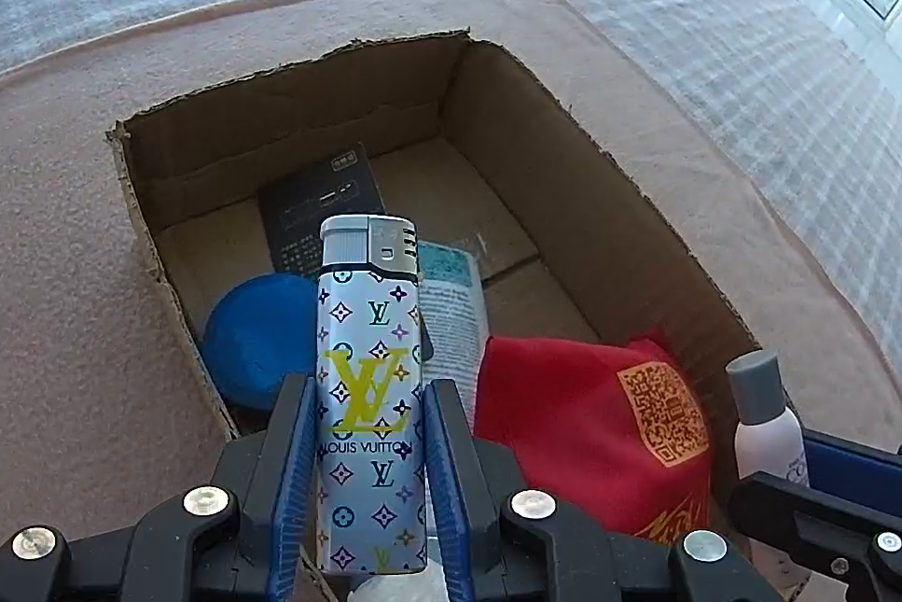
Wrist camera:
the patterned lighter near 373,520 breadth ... 0.8 inches
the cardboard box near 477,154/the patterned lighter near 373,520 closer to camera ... The patterned lighter
